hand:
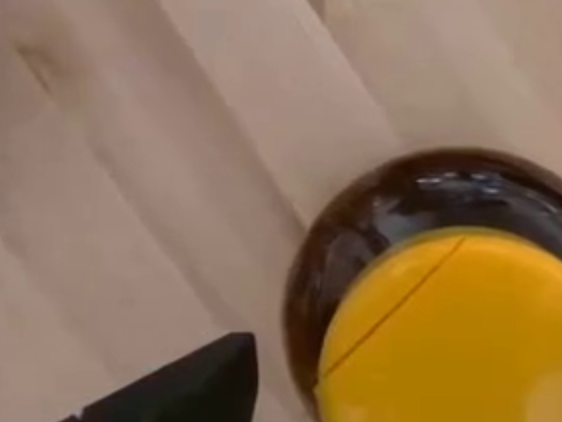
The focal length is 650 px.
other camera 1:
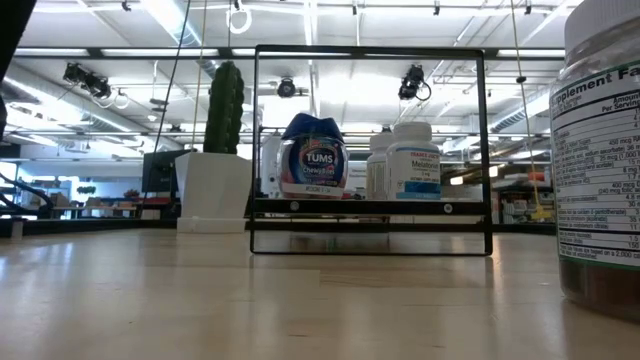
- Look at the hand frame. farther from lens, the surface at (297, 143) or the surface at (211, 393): the surface at (297, 143)
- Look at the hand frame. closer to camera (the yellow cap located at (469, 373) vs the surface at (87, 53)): the yellow cap located at (469, 373)
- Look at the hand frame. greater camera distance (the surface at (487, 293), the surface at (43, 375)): the surface at (43, 375)
